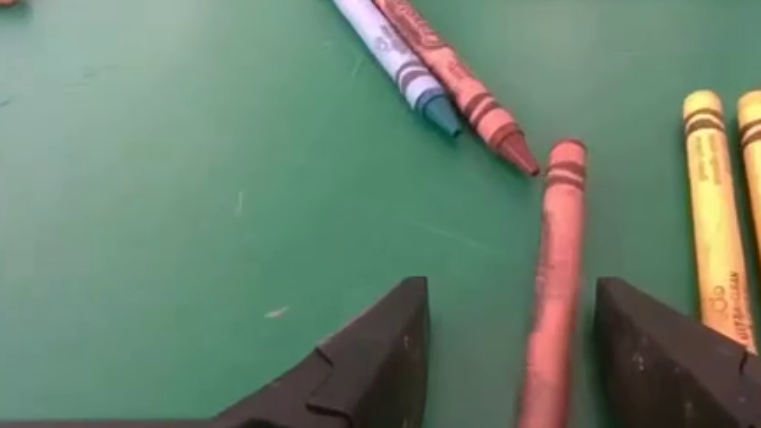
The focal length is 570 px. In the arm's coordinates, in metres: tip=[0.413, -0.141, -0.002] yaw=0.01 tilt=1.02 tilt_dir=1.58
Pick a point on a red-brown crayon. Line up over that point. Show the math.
Red-brown crayon: pixel (548, 314)
Where the gripper would land: (513, 309)
Offset right in the image ≈ 0.006 m
Offset up in the image ≈ -0.003 m
Image right, in the arm's axes = (cos(yaw), sin(yaw)) = (cos(0.01), sin(0.01)) = (1.000, 0.010)
Image up, in the arm's axes = (-sin(yaw), cos(yaw)) = (-0.010, 1.000)
Move = offset right × image right + offset up × image up = 0.006 × (1.000, 0.010) + (-0.003) × (-0.010, 1.000) = (0.006, -0.003) m
New position = tip + move = (0.413, -0.141) + (0.006, -0.003) = (0.419, -0.144) m
Length of the move = √(0.006² + (-0.003)²) = 0.007 m
Already lined up (within 0.02 m)? 0.007 < 0.02, so yes
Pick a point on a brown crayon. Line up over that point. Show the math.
Brown crayon: pixel (450, 71)
Where the gripper would land: (513, 309)
Offset right in the image ≈ -0.013 m
Offset up in the image ≈ 0.062 m
Image right, in the arm's axes = (cos(yaw), sin(yaw)) = (cos(0.01), sin(0.01)) = (1.000, 0.010)
Image up, in the arm's axes = (-sin(yaw), cos(yaw)) = (-0.010, 1.000)
Move = offset right × image right + offset up × image up = -0.013 × (1.000, 0.010) + 0.062 × (-0.010, 1.000) = (-0.014, 0.062) m
New position = tip + move = (0.413, -0.141) + (-0.014, 0.062) = (0.399, -0.079) m
Length of the move = √((-0.014)² + 0.062²) = 0.064 m
Already lined up (within 0.02 m)? 0.064 ≥ 0.02, so no
